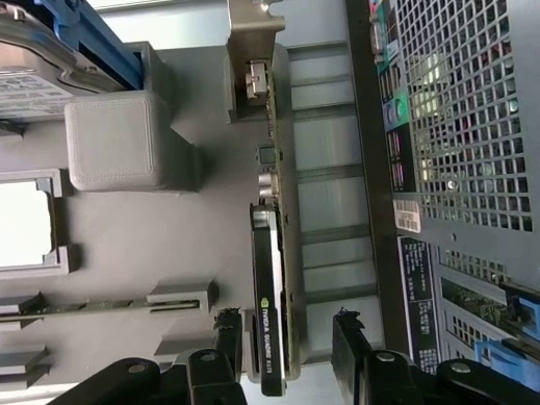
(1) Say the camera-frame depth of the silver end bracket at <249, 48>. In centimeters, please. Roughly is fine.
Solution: 16cm
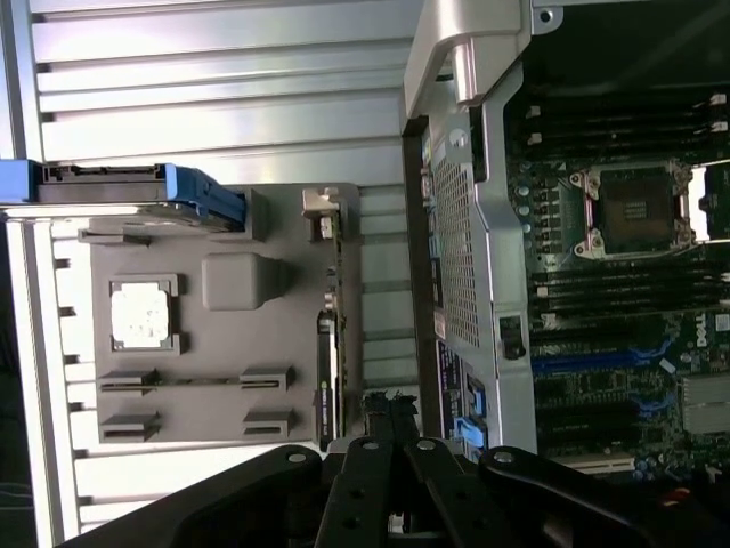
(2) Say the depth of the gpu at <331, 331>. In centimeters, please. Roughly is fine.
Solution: 29cm
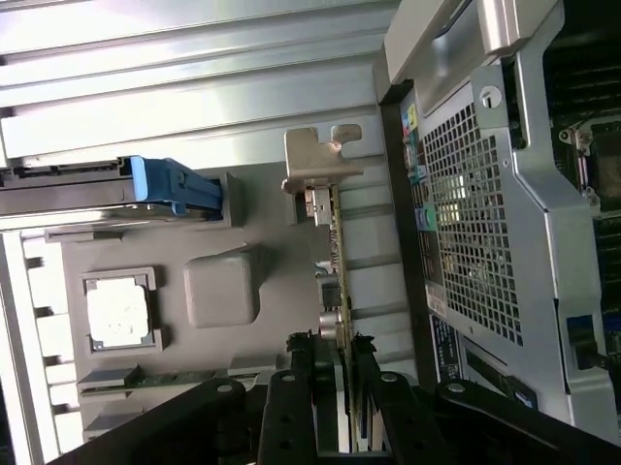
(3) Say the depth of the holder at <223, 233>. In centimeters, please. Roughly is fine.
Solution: 30cm
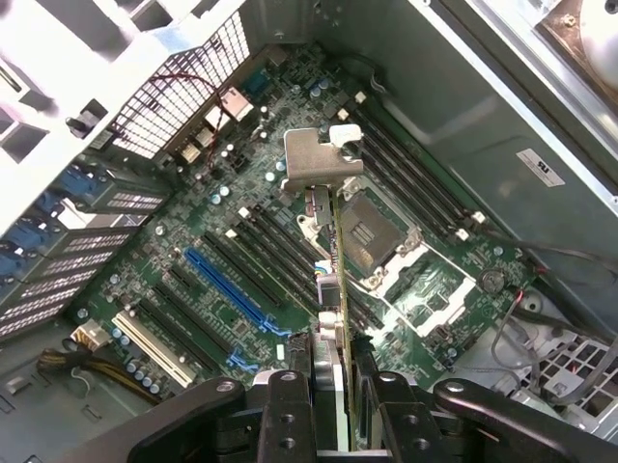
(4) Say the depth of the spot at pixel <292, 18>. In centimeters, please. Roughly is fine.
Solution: 24cm
